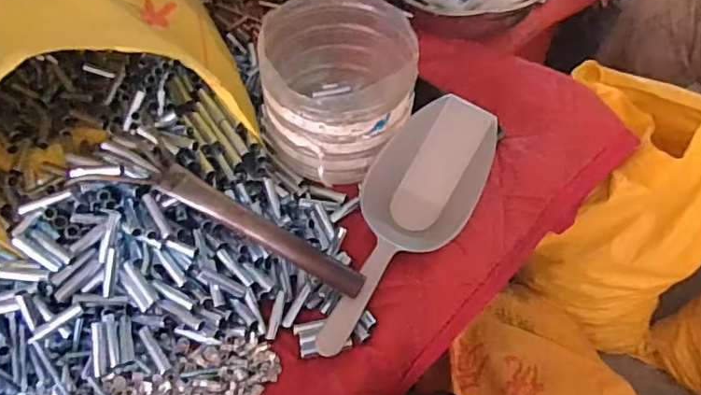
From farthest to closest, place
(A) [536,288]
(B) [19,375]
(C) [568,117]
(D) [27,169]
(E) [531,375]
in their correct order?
1. (A) [536,288]
2. (E) [531,375]
3. (C) [568,117]
4. (D) [27,169]
5. (B) [19,375]

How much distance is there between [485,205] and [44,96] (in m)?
0.530

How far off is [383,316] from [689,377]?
64.4cm

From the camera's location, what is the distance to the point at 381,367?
18.98 inches

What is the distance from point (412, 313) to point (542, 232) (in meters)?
0.199

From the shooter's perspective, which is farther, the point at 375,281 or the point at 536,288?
the point at 536,288

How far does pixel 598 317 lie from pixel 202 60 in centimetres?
69.5

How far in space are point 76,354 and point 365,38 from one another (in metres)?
0.433

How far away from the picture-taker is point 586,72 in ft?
2.448

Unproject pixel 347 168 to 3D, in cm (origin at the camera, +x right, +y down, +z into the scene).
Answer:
(-0.3, -3.0, 56.8)

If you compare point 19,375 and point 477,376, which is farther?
point 477,376

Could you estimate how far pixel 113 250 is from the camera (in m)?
0.502

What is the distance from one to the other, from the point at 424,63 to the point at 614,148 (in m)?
0.259

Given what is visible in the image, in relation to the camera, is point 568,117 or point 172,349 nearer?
point 172,349

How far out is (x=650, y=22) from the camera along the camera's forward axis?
2.688 ft

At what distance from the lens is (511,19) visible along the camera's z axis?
2.374ft

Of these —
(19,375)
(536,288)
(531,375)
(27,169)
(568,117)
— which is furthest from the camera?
(536,288)

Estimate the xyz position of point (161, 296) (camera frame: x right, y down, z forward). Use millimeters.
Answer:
(-176, 92, 503)

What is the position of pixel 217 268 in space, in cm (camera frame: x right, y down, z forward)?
(-12.9, 6.9, 52.1)

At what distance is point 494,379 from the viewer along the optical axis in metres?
0.753

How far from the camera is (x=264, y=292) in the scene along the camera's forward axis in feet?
1.712

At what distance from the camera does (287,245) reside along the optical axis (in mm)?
498

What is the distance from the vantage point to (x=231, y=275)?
0.524m
